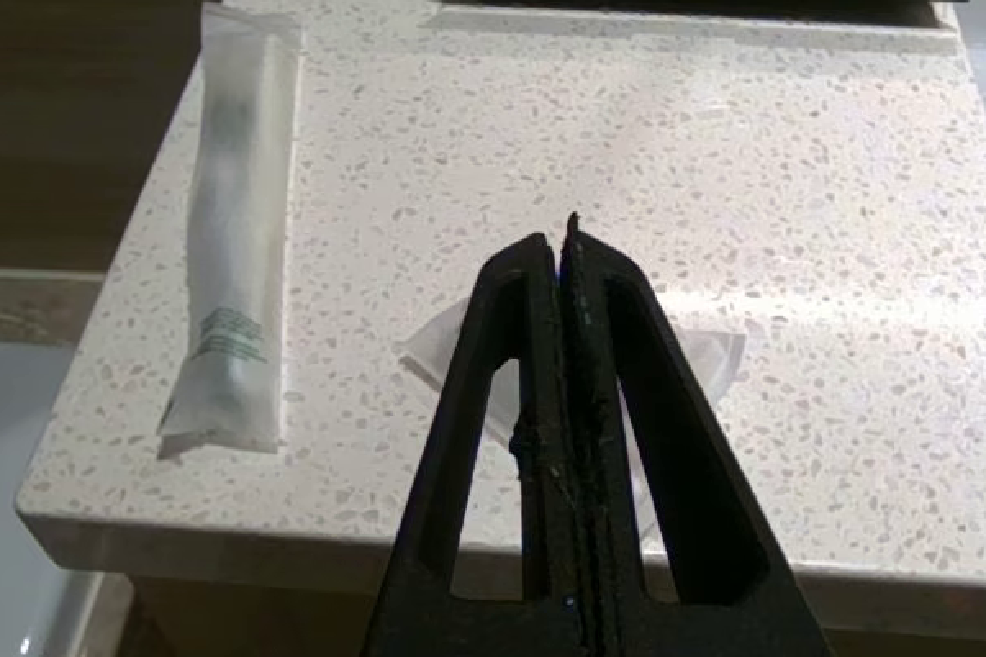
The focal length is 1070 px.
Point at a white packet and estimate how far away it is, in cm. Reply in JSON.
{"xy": [225, 395], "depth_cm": 31.4}
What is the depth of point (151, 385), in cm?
33.6
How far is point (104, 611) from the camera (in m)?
0.562
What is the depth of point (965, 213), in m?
0.370
